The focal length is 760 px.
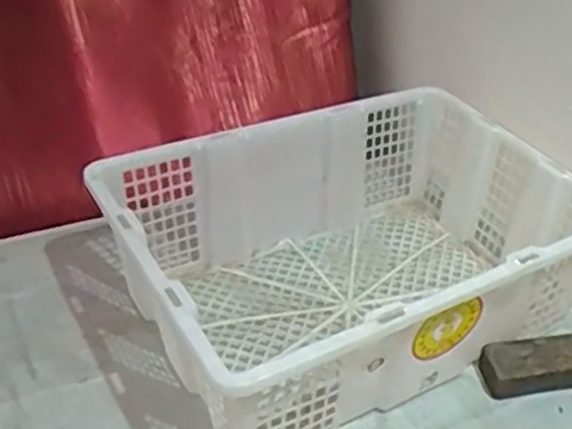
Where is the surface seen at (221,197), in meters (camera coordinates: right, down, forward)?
(-0.075, -0.020, 0.901)

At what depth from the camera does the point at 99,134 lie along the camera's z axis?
1.025m

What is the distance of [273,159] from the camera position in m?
0.914

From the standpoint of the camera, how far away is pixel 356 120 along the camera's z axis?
3.122 ft

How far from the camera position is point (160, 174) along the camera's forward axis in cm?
84.4

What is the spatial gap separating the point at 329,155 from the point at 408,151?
13.1 centimetres

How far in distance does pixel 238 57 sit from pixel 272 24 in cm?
6.7

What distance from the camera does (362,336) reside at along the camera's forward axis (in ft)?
2.048

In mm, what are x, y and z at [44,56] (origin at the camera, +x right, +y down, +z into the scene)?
(-287, -189, 948)

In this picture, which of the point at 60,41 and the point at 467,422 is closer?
the point at 467,422

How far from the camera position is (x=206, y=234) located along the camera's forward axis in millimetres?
918

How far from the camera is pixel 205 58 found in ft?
3.548

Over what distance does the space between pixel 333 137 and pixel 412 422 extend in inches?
14.34

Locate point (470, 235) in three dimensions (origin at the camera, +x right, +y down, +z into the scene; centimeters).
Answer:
(24.1, 2.7, 98.1)

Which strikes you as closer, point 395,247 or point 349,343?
point 349,343

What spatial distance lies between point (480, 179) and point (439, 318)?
12.10 inches

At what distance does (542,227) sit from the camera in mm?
862

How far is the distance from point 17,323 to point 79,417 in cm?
16.5

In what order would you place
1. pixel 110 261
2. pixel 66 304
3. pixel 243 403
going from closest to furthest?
pixel 243 403
pixel 66 304
pixel 110 261

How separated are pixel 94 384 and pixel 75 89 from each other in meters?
0.391

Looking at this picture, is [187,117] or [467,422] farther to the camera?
[187,117]

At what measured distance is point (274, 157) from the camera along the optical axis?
915mm

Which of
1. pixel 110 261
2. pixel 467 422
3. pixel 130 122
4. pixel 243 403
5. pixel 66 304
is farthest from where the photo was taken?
pixel 130 122
